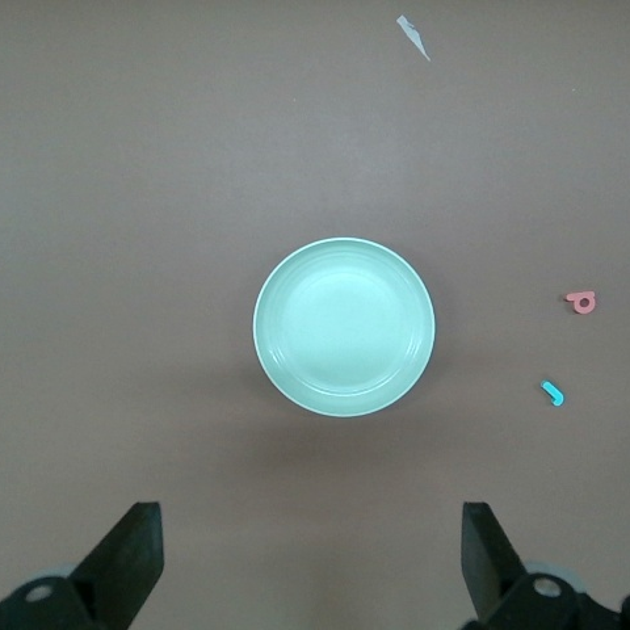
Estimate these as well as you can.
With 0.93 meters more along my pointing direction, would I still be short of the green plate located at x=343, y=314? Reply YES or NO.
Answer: NO.
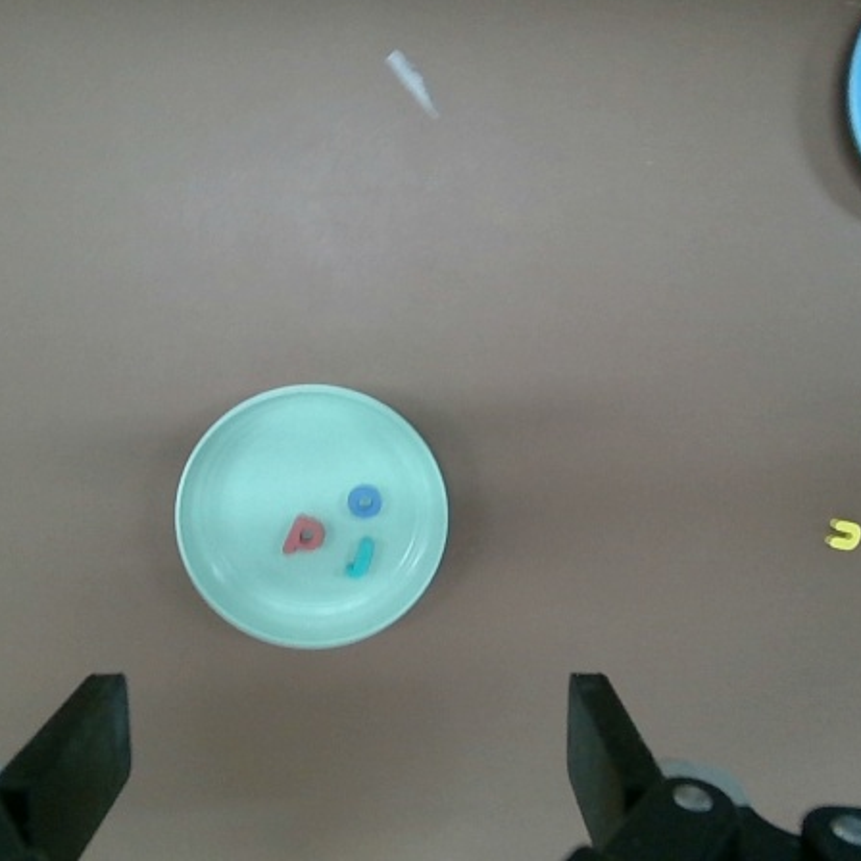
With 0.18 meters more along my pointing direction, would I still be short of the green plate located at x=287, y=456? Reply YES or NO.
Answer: YES.
